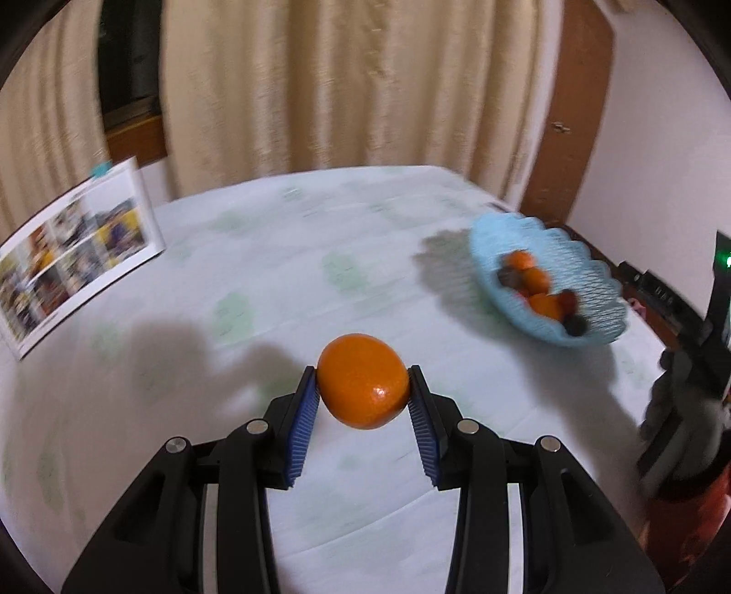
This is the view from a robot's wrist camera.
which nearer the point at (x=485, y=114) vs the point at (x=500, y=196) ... the point at (x=485, y=114)
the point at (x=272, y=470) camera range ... 6 cm
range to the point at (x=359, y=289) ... 28 cm
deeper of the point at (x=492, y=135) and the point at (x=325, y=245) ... the point at (x=492, y=135)
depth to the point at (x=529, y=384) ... 21 cm
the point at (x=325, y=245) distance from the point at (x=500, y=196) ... 94 cm
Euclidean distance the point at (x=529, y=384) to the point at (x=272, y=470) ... 23 cm
